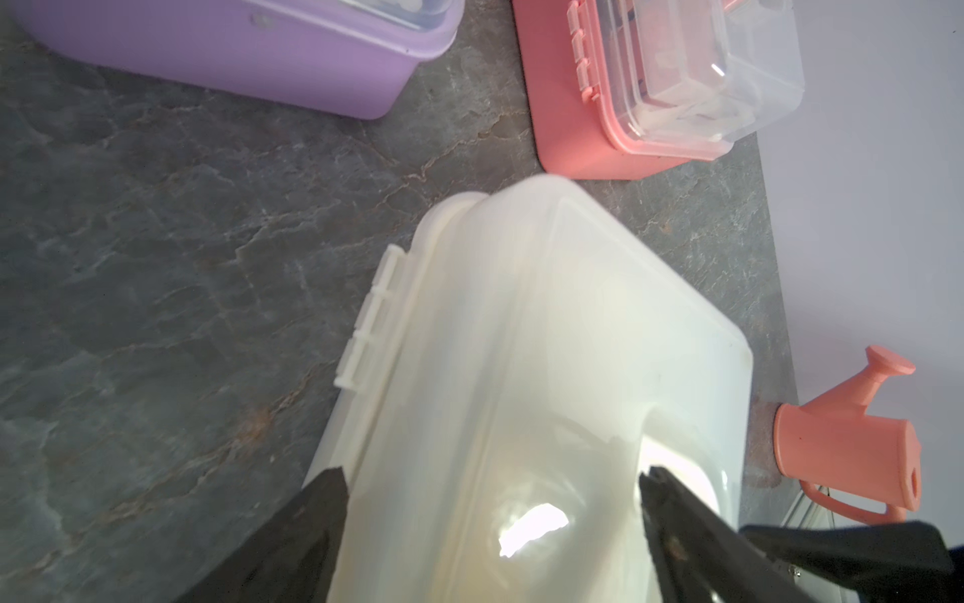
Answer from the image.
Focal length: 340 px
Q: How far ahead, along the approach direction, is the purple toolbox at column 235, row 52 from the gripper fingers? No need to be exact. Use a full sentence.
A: Measured along the approach axis, the fingertips are short of the purple toolbox at column 235, row 52 by 10 centimetres.
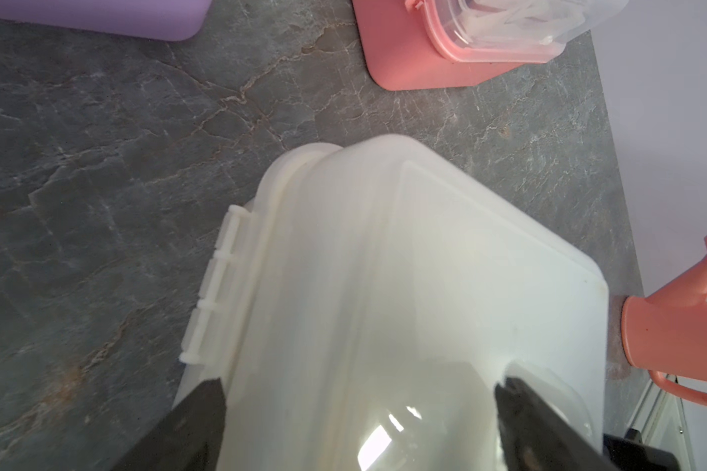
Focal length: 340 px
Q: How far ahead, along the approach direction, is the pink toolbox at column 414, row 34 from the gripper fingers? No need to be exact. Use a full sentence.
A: Measured along the approach axis, the fingertips are short of the pink toolbox at column 414, row 34 by 16 centimetres.
